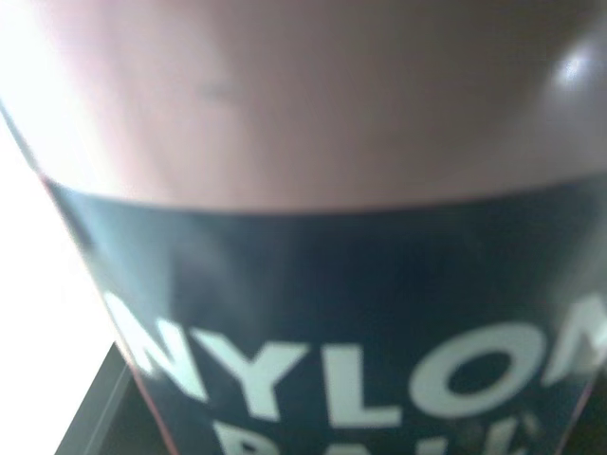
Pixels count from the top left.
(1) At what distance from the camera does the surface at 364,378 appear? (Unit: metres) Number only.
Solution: 0.064
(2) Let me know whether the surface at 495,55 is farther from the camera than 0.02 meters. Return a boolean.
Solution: true
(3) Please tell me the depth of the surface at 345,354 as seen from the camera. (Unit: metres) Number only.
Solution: 0.061
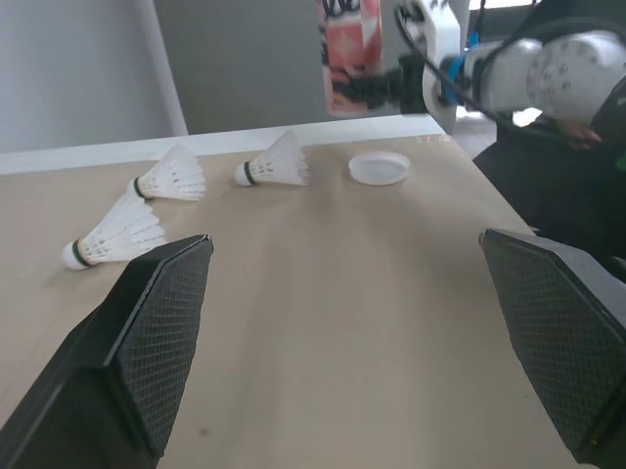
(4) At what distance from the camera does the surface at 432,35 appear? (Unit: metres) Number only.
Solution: 0.332
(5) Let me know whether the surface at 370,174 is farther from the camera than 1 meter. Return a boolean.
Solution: false
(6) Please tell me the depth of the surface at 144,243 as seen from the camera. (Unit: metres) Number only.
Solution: 0.343
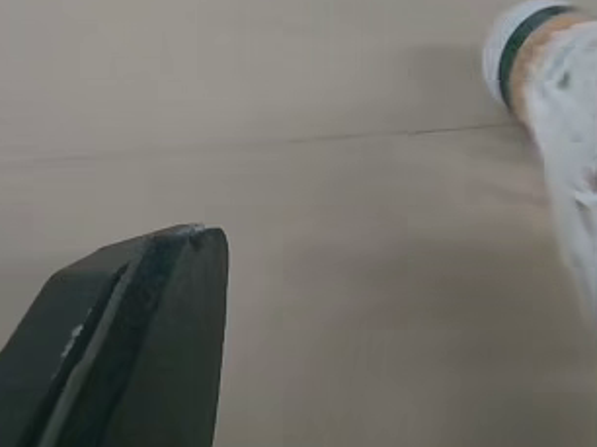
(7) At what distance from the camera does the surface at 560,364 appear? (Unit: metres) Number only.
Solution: 0.125
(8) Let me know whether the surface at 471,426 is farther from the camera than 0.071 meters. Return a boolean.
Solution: true
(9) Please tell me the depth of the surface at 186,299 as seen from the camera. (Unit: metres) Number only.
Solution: 0.085
